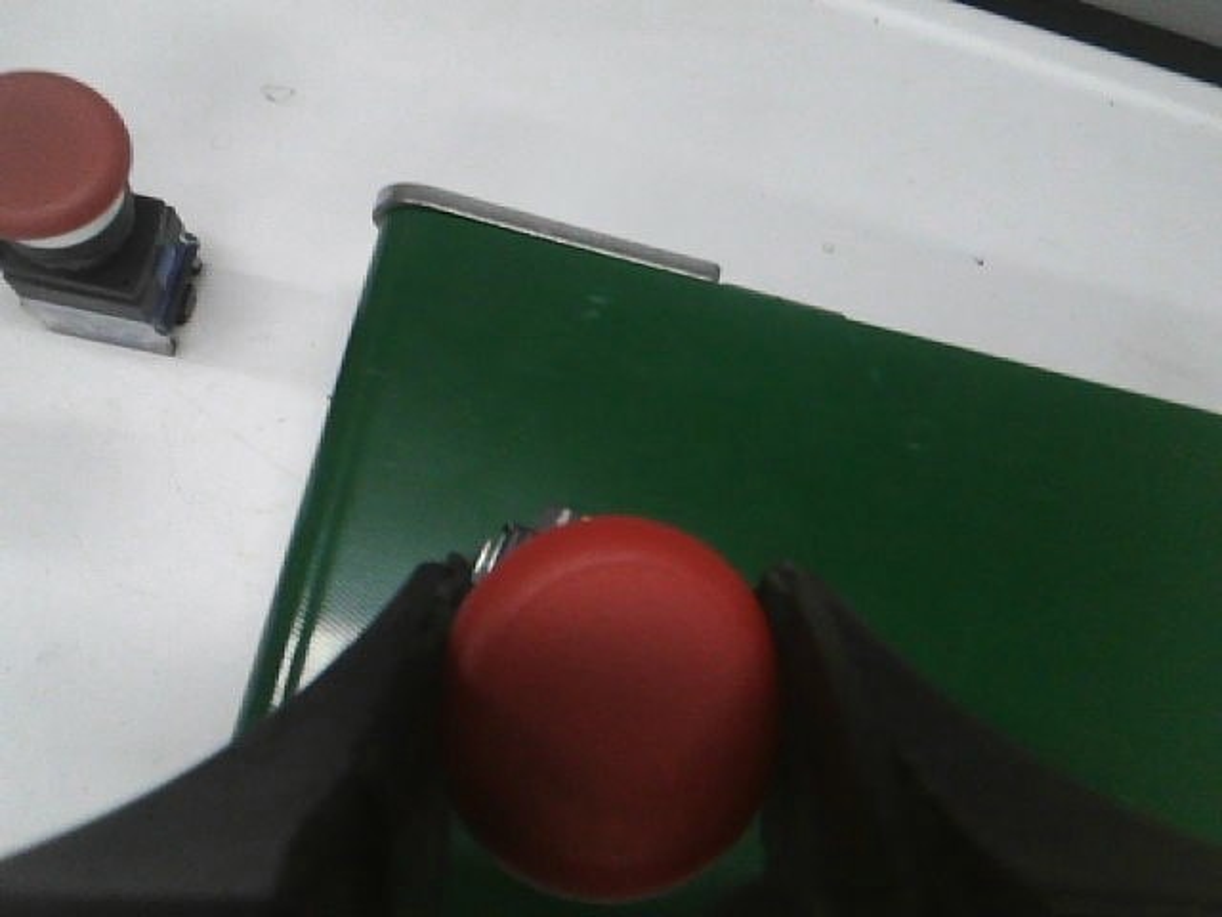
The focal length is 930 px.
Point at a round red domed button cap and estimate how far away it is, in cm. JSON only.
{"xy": [613, 692], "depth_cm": 10.4}
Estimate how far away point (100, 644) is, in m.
0.238
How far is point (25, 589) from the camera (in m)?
0.238
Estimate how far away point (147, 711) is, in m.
0.236
